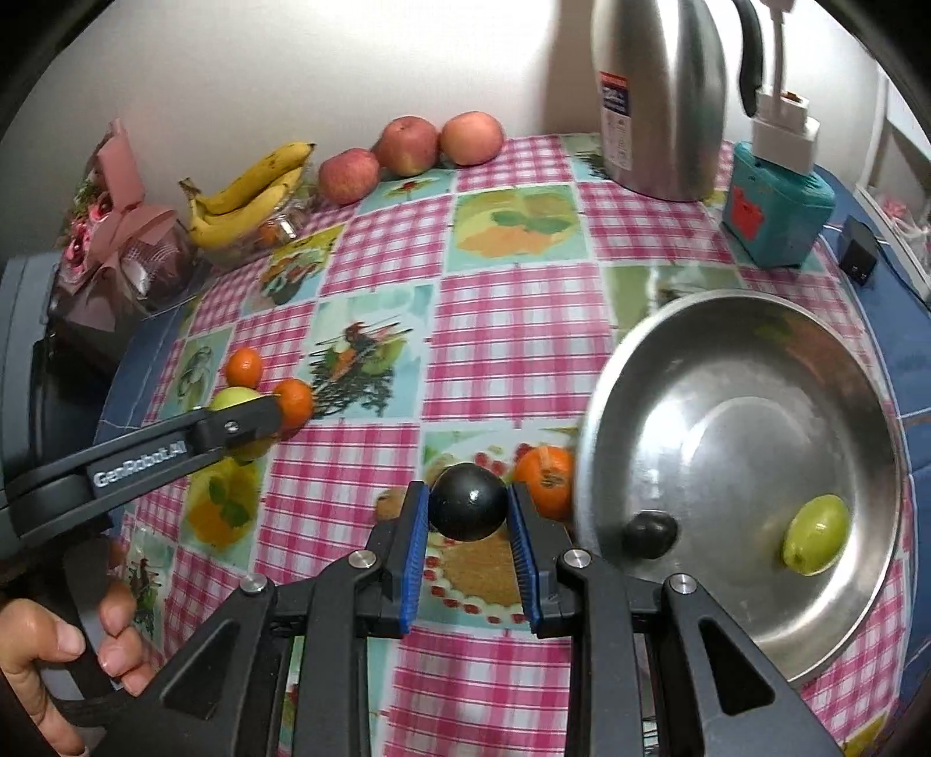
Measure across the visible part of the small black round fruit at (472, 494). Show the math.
True size ≈ 2.7 cm
Edges: (451, 538), (485, 469)
Size in the image = √((485 - 451)² + (538 - 469)²) = 77 px
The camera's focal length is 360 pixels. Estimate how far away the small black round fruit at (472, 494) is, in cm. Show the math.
Depth = focal length × true size / size in the image = 360 × 2.7 / 77 = 12.6 cm
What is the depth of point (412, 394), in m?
0.237
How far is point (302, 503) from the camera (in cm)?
22.6
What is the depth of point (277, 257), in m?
0.376
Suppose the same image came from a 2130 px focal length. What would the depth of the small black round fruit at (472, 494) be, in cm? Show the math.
Depth = focal length × true size / size in the image = 2130 × 2.7 / 77 = 74.7 cm
